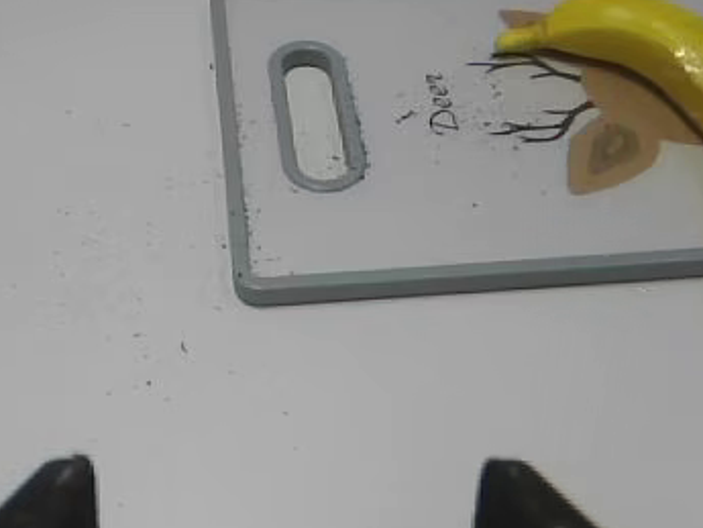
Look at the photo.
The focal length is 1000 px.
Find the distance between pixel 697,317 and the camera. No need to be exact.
441 mm.
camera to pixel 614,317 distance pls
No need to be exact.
438 mm.
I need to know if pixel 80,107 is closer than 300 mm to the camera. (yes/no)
No.
